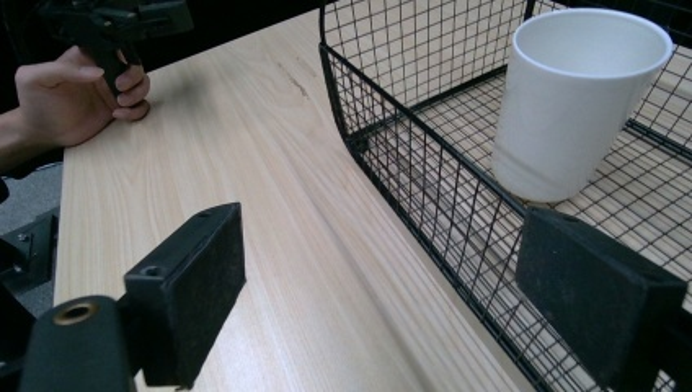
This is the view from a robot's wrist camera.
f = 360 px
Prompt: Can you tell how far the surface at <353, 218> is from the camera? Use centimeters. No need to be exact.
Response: The depth is 27 cm.

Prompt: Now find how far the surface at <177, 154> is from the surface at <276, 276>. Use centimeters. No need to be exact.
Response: I get 19 cm.

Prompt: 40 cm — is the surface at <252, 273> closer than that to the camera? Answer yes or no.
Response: Yes

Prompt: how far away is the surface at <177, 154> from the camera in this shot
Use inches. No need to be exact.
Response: It's about 14 in away.

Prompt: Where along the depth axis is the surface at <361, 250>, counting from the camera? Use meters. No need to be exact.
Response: About 0.25 m from the camera.

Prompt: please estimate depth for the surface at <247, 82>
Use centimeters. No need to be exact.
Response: It's about 43 cm away.

